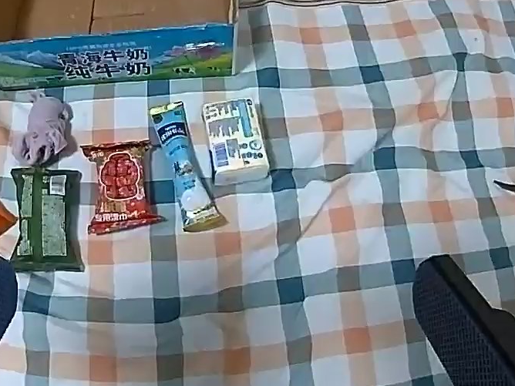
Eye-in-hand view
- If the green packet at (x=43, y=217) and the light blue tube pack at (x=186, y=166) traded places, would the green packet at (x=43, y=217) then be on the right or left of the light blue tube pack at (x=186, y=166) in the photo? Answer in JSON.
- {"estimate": "right"}
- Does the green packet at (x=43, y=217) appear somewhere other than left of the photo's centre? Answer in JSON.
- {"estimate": "no"}
